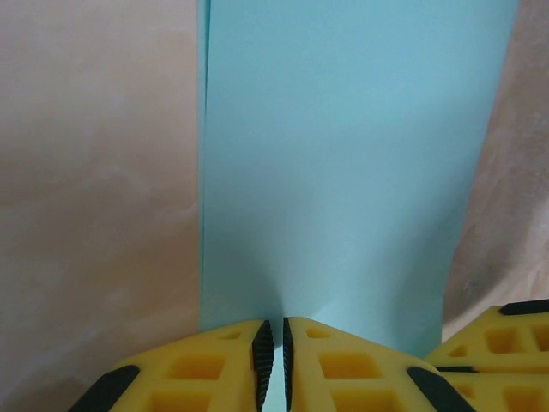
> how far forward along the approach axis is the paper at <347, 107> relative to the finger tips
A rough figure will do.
approx. 2cm
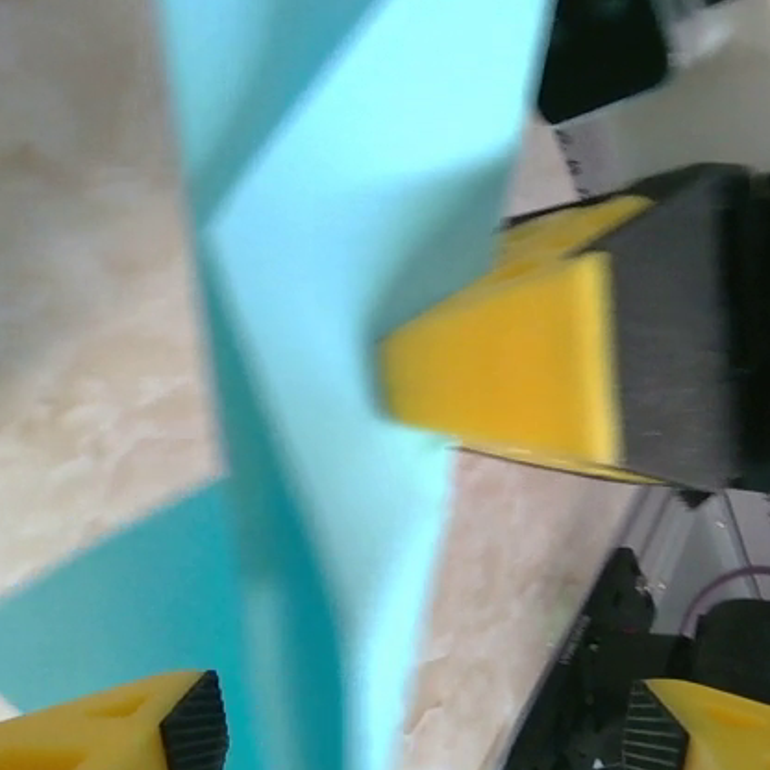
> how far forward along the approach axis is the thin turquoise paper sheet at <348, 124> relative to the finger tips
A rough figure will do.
approx. 6cm
